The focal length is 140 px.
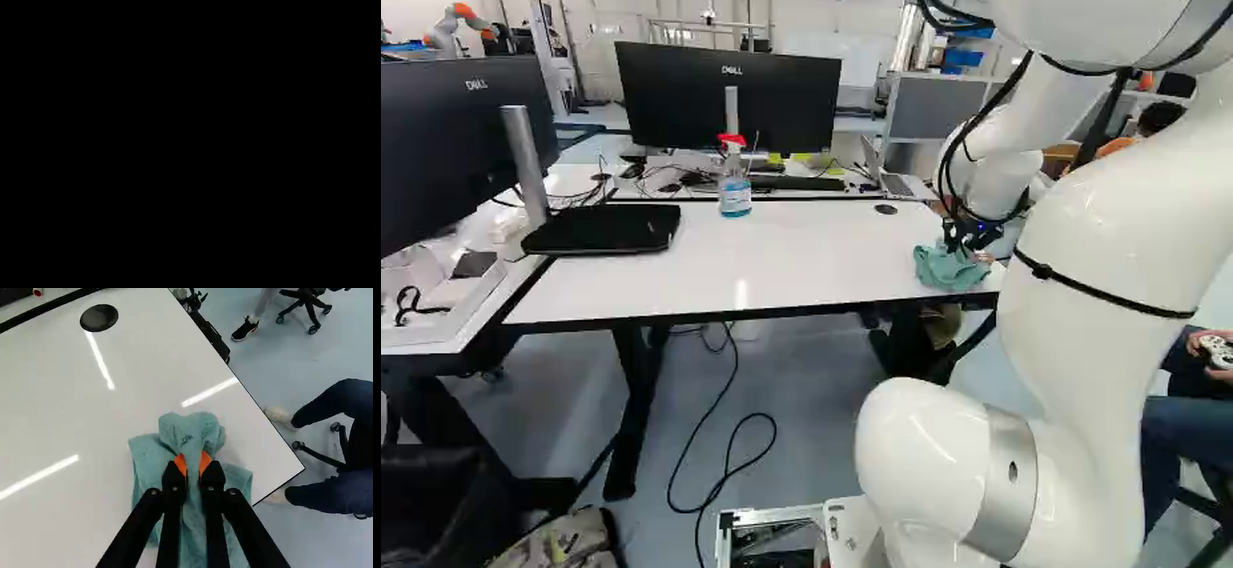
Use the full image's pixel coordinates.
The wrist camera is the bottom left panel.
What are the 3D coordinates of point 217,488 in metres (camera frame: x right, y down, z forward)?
(0.022, 0.046, 0.116)

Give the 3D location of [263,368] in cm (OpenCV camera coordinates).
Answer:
(65.7, -58.9, 126.7)

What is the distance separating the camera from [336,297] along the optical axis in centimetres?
156.9

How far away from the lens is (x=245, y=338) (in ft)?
4.396

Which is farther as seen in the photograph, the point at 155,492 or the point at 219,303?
the point at 219,303

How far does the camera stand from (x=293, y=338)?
1.373 meters

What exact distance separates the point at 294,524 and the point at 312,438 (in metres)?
0.647

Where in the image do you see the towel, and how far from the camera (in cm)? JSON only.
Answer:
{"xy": [192, 431], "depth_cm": 15.5}

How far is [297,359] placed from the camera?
130.8 cm

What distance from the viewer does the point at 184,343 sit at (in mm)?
310

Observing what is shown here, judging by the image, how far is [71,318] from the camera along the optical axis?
0.319 metres

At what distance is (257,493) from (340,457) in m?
1.335

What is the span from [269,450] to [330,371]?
1.669m

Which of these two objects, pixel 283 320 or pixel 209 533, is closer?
pixel 209 533

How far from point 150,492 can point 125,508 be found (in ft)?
0.447

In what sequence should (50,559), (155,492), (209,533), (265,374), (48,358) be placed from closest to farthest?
(209,533), (155,492), (50,559), (48,358), (265,374)

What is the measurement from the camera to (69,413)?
256mm

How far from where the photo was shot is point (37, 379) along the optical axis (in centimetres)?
27.2
